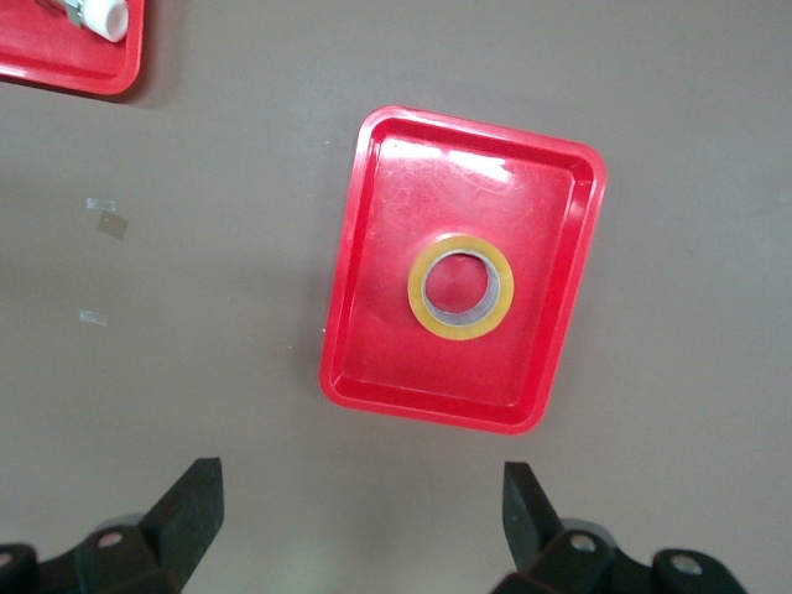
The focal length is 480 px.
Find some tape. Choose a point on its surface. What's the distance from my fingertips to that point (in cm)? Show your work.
Where the fingertips would meet: pixel (367, 473), depth ≈ 16.4 cm
Tape: pixel (465, 324), depth ≈ 52.6 cm
Forward = object depth - fingertip depth = 52.6 - 16.4 = 36.2 cm
Right of the fingertips ≈ 8.4 cm
Down from the fingertips ≈ -3.1 cm
Straight-line distance = √(forward² + right² + down²) = √(36.2² + 8.4² + (-3.1)²) = 37.3 cm
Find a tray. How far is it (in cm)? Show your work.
Location: (436, 178)
Edges: (430, 419), (489, 124)
Size in pixels = √((489 - 430)² + (419 - 124)²) = 301 px
True size ≈ 32.8 cm
Depth = focal length · true size / size in pixels = 480 · 32.8 / 301 = 52.3 cm
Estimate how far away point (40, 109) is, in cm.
50.2
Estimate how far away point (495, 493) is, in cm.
60.6
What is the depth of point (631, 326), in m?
0.56
